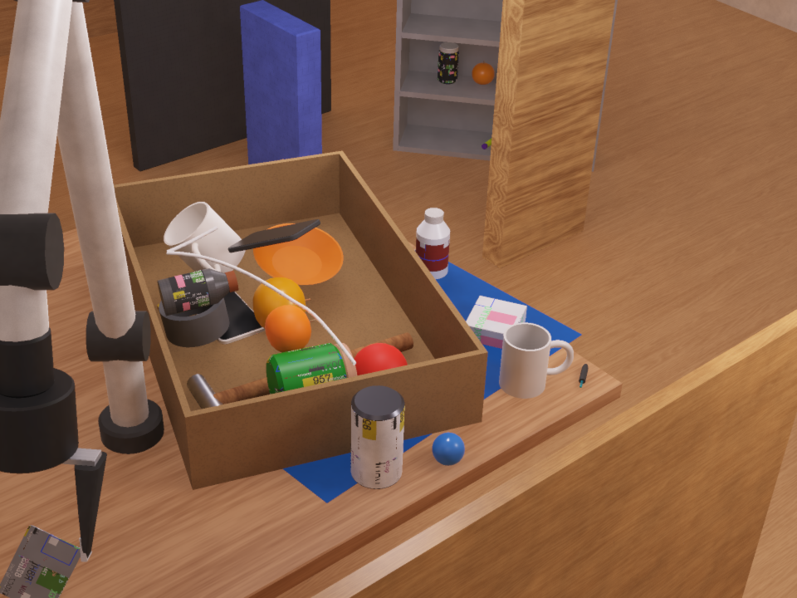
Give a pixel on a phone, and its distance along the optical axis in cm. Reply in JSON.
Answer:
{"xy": [274, 236], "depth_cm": 170.7}

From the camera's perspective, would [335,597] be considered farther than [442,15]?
No

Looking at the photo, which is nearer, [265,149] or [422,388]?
[422,388]

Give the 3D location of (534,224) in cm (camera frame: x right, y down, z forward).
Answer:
(35.9, -19.6, 300.7)

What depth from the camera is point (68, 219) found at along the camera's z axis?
3151 millimetres

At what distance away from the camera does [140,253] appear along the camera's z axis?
188.1 cm

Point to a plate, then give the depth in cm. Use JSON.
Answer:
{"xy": [302, 257], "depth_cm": 180.7}

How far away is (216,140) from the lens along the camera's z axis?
11.521ft

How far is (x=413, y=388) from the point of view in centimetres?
147.8

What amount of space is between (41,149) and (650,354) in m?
1.986

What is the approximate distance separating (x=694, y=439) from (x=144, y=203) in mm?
1003

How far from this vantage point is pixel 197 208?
1.796m

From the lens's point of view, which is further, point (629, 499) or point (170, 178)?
point (170, 178)

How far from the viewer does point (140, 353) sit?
4.605 feet

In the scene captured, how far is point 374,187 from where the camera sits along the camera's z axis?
3348mm

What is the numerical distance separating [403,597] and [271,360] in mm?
568

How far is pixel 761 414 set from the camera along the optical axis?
53.14 inches

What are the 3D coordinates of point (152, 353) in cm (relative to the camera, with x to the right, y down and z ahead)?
(-34.7, 7.7, 160.7)

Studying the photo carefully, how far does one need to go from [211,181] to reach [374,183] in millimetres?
1515
